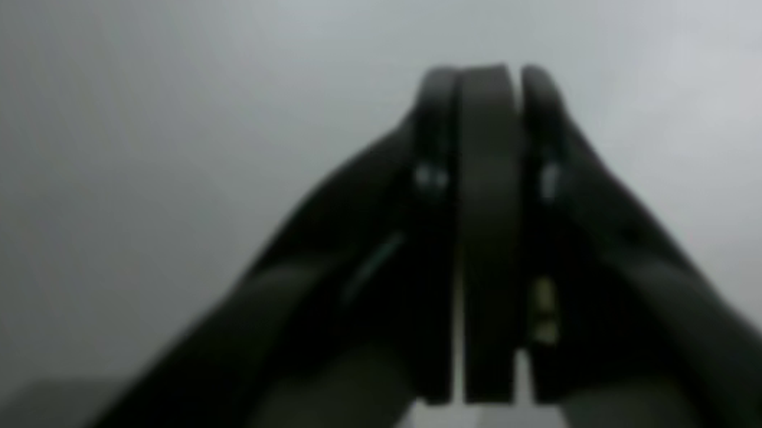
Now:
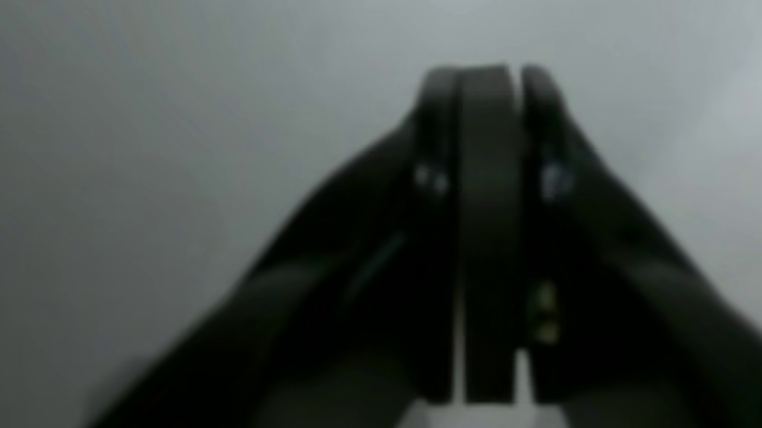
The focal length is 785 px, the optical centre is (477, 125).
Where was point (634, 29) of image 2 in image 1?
[429, 60]
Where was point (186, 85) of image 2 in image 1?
out of view
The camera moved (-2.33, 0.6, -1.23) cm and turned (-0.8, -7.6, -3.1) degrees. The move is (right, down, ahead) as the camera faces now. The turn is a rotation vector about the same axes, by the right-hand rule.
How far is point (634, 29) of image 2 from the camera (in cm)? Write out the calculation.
Match in image 1: (429, 60)
Lens distortion: small
Without the rotation = (429, 60) rotated by (0.8, 7.6, 3.1) degrees = (537, 49)
Shift in x = 537 − 634 = -97 px
Pixels from centre = 537 − 477 = 60 px
Depth = (focal length × move right − pixels from centre × move ahead) / shift = (785 × (-2.33) − 60 × (-1.23)) / (-97) = (-1829.05 − (-73.8)) / (-97) = -1755.25 / (-97) = 18.1 cm
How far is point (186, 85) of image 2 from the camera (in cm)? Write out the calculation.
Match in image 1: out of view, so can't triangulate
Depth ≈ 20.1 cm
